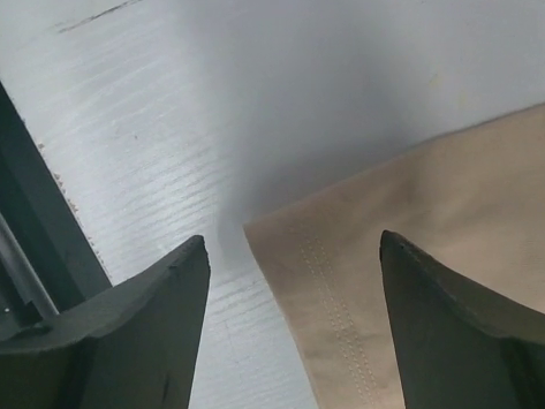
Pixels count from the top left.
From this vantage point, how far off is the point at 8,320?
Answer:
18.0 cm.
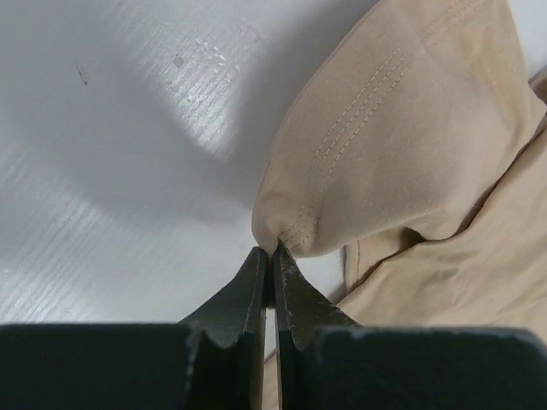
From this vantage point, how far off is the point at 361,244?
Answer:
20.0 cm.
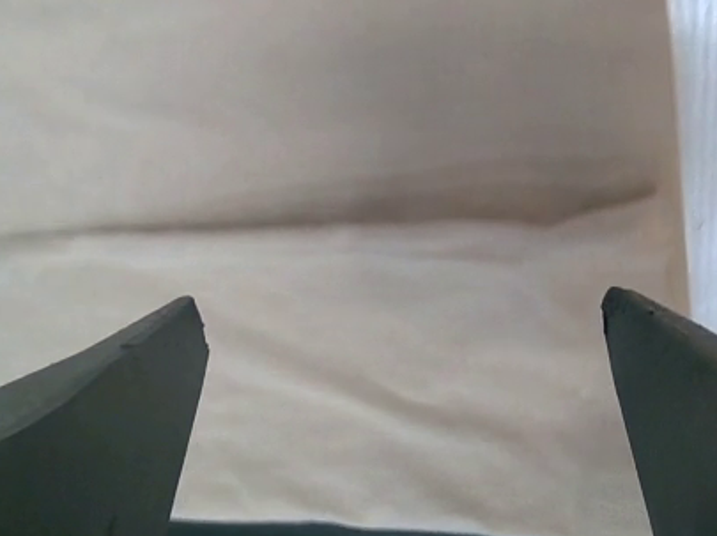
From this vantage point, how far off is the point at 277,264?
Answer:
25.1 cm.
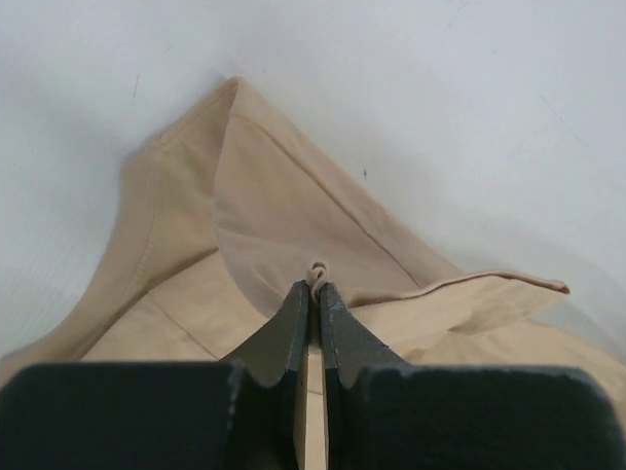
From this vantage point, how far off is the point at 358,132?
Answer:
33.1 cm.
